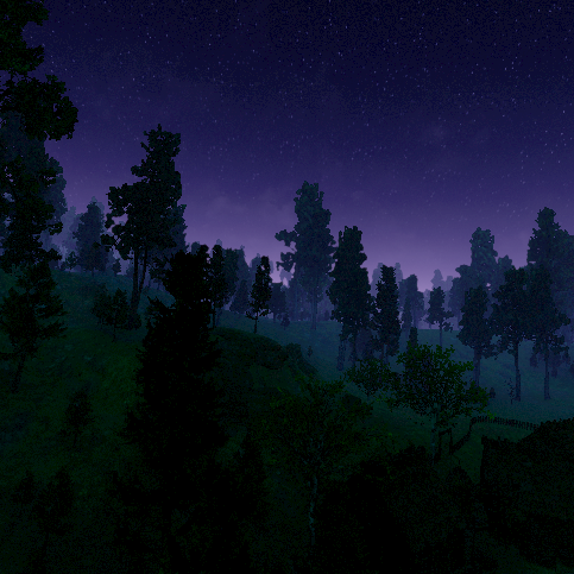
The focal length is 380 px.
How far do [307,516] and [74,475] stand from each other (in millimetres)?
23773

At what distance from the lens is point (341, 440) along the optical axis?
33051mm

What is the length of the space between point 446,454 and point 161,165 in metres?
73.0

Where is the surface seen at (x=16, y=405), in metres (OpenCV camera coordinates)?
(-32.27, 13.80, 46.85)

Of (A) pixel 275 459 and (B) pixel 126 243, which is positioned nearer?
(A) pixel 275 459

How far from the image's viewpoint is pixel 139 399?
55.4 metres

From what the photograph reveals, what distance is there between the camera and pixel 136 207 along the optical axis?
7588 centimetres

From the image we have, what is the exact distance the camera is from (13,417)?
1754 inches

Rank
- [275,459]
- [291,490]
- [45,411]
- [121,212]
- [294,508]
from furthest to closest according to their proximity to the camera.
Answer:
[121,212] → [45,411] → [291,490] → [294,508] → [275,459]

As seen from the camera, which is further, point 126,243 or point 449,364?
point 126,243

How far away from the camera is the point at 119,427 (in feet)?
161

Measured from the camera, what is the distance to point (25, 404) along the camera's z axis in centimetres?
4767

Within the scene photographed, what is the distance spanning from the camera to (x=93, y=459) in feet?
141

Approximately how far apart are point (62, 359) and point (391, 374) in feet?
162

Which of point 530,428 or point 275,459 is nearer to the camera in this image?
point 275,459

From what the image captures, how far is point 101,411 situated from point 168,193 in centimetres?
4192

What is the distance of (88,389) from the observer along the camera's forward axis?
55724 mm

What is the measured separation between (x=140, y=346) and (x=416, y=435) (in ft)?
158

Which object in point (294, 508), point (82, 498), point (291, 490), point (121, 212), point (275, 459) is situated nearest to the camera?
point (275, 459)

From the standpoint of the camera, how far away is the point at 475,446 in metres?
66.3

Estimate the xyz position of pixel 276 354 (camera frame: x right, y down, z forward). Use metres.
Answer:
(-2.06, 12.41, 74.08)

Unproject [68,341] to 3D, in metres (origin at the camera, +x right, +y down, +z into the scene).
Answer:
(-36.36, 8.65, 64.38)

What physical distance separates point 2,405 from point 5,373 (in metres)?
7.86
